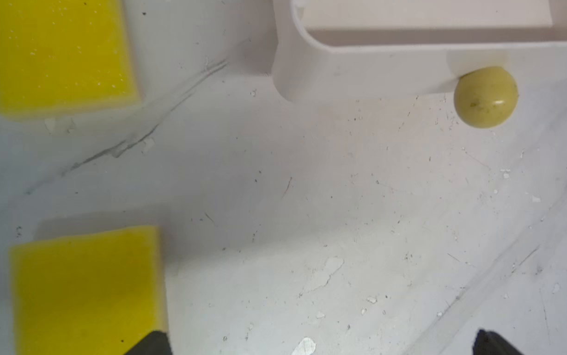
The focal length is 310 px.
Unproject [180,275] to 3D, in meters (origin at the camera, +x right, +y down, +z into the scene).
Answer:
(-0.063, 0.058, 0.212)

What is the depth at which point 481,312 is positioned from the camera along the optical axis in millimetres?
234

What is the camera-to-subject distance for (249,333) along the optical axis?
0.696 feet

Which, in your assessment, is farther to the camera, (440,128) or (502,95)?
(440,128)

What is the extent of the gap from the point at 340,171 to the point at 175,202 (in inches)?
4.54

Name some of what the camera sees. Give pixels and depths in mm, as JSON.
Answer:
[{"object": "yellow sponge", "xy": [47, 15], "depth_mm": 201}]

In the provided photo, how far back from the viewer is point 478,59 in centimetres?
12.5

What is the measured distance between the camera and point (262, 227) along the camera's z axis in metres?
0.221

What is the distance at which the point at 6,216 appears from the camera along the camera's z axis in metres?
0.205

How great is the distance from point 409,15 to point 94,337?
240 mm

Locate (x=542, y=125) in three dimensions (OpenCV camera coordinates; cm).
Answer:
(24.6, -4.6, 26.4)

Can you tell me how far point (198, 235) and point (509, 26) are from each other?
239 millimetres

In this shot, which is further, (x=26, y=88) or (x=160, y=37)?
(x=160, y=37)

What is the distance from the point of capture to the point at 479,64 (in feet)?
0.427

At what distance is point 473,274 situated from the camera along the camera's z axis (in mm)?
237

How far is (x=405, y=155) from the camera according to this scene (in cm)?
24.1

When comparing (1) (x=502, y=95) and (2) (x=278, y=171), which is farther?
(2) (x=278, y=171)

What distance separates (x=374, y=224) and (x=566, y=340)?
0.200m
